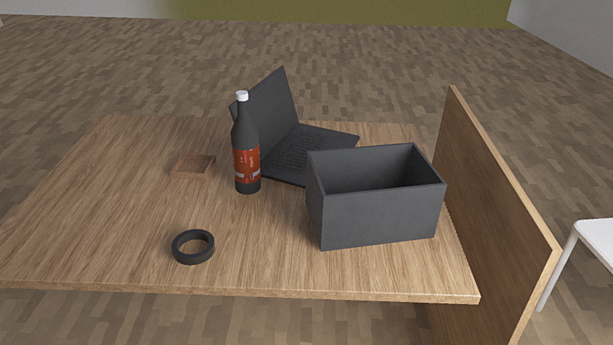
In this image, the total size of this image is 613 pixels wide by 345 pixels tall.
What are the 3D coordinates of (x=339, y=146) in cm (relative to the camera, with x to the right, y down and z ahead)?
(11.3, -8.9, 146.1)

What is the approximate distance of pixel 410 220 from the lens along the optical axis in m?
1.061

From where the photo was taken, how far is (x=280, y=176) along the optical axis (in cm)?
130.7

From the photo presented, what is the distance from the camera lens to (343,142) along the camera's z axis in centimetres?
148.1

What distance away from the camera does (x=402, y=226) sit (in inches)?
42.03

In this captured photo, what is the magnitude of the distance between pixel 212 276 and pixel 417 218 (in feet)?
1.678

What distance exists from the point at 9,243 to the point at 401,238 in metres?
0.976

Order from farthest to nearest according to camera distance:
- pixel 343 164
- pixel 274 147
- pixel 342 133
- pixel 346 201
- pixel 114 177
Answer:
pixel 342 133
pixel 274 147
pixel 114 177
pixel 343 164
pixel 346 201

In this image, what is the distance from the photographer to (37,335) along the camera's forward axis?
163.2cm

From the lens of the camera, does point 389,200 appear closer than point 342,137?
Yes

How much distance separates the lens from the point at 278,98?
1465 mm

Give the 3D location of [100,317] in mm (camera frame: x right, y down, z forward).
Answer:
(-813, 575, 1703)

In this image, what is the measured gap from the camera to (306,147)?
1.447m

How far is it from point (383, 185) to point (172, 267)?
0.609m

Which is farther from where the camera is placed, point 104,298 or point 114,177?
point 104,298

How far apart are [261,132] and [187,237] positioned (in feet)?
1.437

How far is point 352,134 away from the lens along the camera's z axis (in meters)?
1.530
